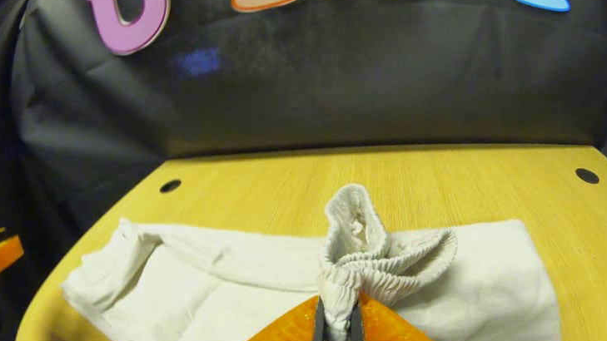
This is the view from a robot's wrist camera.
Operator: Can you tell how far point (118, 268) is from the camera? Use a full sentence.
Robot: The picture puts point (118, 268) at a depth of 12.0 inches.
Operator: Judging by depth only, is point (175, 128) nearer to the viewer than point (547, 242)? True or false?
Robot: False.
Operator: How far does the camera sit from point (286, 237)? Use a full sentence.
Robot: Point (286, 237) is at a depth of 12.5 inches.
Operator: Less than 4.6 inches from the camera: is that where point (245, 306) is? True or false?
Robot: False.
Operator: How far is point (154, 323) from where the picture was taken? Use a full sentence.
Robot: From where the picture was taken, point (154, 323) is about 8.7 inches away.
